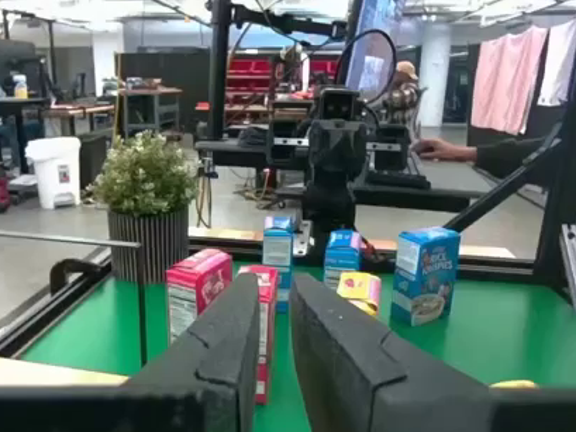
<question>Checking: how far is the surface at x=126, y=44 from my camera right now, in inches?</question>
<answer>Approx. 196.2 inches</answer>
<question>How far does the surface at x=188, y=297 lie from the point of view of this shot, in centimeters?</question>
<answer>Approx. 47.2 centimeters</answer>
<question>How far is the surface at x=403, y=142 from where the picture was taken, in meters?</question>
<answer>Approx. 0.651 meters</answer>
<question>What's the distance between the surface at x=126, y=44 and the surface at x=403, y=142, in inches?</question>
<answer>Approx. 201.5 inches</answer>
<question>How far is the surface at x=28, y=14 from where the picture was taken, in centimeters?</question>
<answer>Approx. 474.7 centimeters</answer>
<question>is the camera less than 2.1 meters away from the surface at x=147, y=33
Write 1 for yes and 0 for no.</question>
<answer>0</answer>
